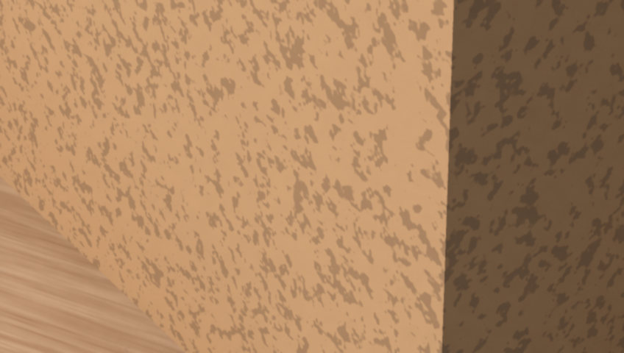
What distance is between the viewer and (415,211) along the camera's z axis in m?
0.357

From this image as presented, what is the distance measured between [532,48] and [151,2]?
0.384ft

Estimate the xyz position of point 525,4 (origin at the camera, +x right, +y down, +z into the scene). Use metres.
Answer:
(0.041, -0.033, 0.332)

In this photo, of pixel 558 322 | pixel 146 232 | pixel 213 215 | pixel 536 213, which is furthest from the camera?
pixel 146 232

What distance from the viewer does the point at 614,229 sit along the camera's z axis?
0.386 m

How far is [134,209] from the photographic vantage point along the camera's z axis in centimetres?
47.5

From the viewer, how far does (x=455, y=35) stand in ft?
1.065

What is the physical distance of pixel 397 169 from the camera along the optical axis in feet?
1.170

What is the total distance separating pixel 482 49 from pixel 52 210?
0.228 meters

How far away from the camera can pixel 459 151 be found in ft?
1.118

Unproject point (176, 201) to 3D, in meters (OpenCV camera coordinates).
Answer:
(-0.035, 0.006, 0.451)

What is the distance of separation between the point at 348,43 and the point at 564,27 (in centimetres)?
4.4

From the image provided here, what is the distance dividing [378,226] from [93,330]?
0.475 ft

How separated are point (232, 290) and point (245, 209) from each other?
0.031 metres

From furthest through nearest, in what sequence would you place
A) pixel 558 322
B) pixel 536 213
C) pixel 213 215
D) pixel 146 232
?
pixel 146 232 > pixel 213 215 > pixel 558 322 > pixel 536 213

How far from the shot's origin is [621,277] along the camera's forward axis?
15.63 inches

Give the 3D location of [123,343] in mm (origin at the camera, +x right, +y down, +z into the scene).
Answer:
(-53, 47, 485)

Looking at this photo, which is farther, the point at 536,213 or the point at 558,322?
the point at 558,322

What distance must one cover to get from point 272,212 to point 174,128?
0.139ft

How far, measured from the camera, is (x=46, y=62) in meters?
0.489

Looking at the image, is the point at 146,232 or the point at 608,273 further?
the point at 146,232

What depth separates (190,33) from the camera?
16.17 inches
